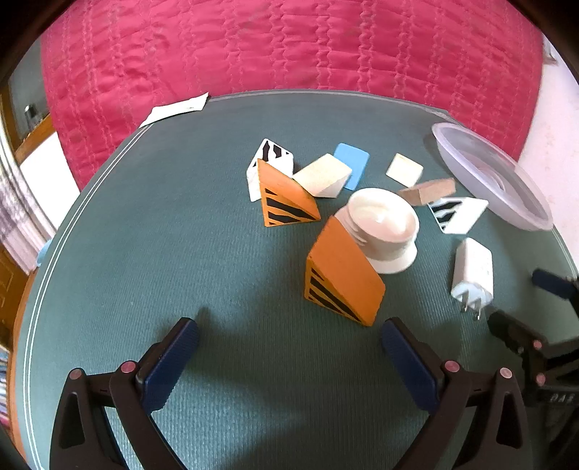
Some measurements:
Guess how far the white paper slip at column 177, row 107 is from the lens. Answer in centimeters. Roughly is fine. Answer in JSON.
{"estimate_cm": 36}
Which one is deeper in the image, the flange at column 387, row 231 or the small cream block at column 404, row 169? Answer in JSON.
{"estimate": "small cream block"}
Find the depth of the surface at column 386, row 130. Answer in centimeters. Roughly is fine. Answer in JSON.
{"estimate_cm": 27}
